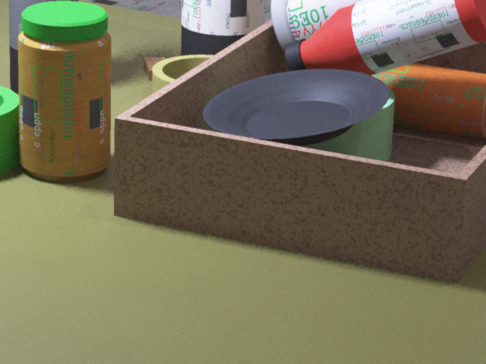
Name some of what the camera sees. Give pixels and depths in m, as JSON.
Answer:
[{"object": "plate", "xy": [297, 105], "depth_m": 1.378}]

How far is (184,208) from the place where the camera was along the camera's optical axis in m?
1.283

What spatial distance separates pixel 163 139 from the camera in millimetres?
1271

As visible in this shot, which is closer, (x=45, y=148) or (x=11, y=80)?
(x=45, y=148)

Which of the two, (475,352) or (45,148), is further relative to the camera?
(45,148)

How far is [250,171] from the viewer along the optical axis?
1252 mm

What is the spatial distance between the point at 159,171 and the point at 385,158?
8.72 inches

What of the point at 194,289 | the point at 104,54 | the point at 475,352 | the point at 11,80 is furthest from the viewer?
the point at 11,80

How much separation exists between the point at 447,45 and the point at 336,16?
9.5 cm

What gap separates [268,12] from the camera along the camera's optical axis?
17.134ft

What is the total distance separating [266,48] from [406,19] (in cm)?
17.2

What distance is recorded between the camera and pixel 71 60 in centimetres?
133.0

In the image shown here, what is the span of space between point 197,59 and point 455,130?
0.841 ft

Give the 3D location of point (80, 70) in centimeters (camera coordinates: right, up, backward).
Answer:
(-12.0, 8.3, -133.5)

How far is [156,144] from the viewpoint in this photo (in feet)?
4.183

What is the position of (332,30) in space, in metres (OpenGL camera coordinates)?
(0.071, 0.119, -1.412)

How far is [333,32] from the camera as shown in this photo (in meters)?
1.411

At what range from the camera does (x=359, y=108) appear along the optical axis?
4.412ft
